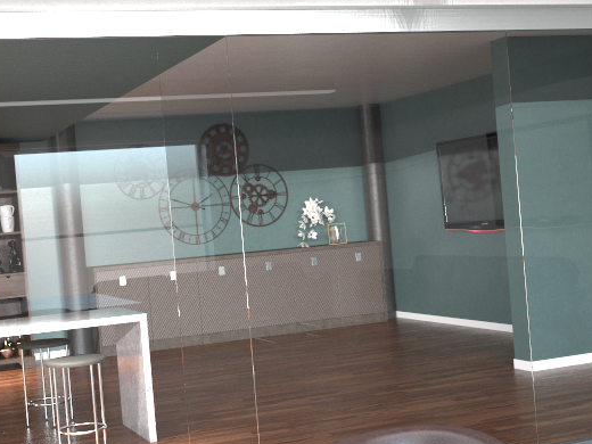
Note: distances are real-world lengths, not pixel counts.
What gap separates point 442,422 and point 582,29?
182 centimetres

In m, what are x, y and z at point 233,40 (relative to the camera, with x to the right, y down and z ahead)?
(-0.24, -0.70, 3.87)

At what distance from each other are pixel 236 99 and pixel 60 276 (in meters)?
0.95

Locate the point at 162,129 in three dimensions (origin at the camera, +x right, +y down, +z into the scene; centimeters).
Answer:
(-50, -35, 374)

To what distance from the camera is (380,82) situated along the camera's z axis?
13.5 feet

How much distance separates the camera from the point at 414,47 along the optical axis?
4.19m

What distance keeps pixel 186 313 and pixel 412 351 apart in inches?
38.8

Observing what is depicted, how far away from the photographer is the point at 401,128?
416 centimetres

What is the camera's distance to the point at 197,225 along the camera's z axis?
3791mm

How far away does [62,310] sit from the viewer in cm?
358

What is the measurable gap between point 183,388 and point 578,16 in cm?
236

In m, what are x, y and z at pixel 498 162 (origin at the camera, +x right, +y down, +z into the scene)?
(0.85, -0.25, 4.34)

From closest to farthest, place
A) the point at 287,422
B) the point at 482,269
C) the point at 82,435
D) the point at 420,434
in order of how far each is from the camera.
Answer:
the point at 420,434
the point at 82,435
the point at 287,422
the point at 482,269

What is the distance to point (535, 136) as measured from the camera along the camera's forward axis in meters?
4.42

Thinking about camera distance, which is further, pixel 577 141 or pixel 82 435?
pixel 577 141

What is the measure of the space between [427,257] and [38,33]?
179 centimetres

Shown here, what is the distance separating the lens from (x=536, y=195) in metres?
4.42

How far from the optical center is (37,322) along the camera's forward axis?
11.6 feet

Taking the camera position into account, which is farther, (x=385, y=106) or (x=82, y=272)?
(x=385, y=106)

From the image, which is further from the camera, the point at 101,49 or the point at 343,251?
the point at 343,251

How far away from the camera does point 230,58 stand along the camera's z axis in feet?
12.7

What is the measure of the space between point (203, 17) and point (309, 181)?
0.75 m

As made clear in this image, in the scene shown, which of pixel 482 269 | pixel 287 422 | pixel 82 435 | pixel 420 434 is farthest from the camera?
pixel 482 269
